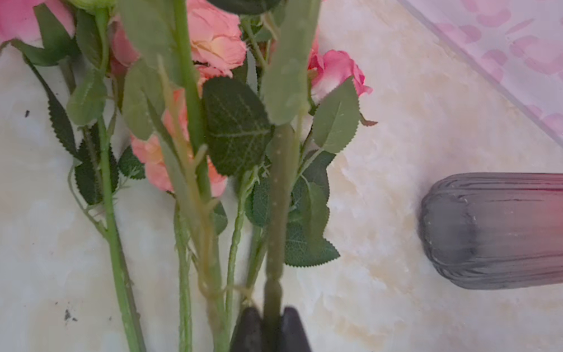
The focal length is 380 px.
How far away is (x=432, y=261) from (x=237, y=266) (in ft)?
0.676

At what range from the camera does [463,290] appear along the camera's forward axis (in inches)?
16.38

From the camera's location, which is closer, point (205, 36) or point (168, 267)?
point (205, 36)

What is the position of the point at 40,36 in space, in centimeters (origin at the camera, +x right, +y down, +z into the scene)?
(-15.1, -8.1, 21.9)

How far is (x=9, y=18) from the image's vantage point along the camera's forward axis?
215 millimetres

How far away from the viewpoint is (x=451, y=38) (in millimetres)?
504

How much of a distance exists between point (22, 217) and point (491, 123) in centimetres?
51.5

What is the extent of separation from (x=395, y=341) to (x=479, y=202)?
0.449ft

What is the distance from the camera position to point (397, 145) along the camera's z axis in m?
0.407

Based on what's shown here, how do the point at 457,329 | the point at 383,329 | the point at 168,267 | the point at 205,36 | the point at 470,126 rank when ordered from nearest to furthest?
the point at 205,36, the point at 168,267, the point at 383,329, the point at 457,329, the point at 470,126

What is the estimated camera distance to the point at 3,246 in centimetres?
23.0

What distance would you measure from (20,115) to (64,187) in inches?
2.12

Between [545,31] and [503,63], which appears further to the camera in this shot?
[503,63]

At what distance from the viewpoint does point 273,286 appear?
0.320 ft

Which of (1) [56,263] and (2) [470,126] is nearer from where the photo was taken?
(1) [56,263]

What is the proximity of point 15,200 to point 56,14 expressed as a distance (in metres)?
0.112

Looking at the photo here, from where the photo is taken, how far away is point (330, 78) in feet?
1.012

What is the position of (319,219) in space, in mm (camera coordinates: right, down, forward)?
(27, 28, 291)

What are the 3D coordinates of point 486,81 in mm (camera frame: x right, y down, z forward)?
(279, -124, 512)

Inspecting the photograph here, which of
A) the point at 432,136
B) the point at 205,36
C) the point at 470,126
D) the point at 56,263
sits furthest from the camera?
the point at 470,126

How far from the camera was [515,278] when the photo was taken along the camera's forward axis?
0.345 meters

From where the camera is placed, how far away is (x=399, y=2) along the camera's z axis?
17.86 inches

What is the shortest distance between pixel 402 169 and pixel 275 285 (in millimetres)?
334
